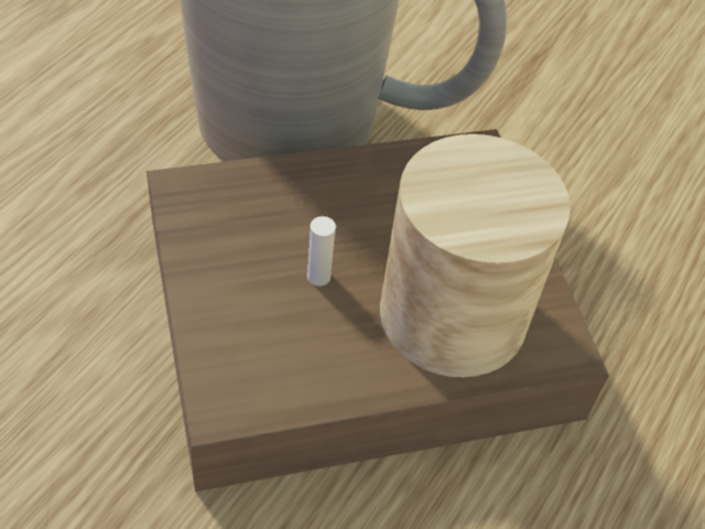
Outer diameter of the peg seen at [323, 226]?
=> 0.7 centimetres
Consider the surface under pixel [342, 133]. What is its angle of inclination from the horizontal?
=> 86 degrees
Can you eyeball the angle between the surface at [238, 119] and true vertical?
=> 4 degrees
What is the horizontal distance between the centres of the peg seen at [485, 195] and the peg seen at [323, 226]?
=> 4.5 centimetres
